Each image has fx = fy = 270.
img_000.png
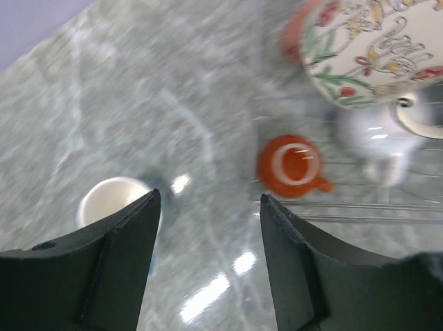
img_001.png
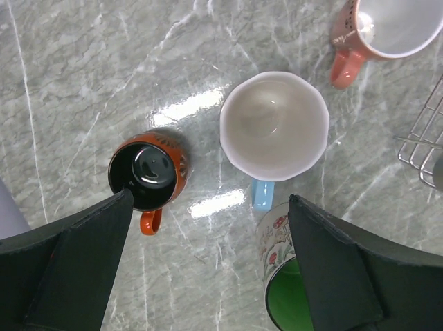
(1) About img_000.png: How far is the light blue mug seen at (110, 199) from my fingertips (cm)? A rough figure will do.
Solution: 19 centimeters from the fingertips.
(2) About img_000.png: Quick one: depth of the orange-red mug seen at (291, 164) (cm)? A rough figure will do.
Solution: Approximately 32 centimeters.
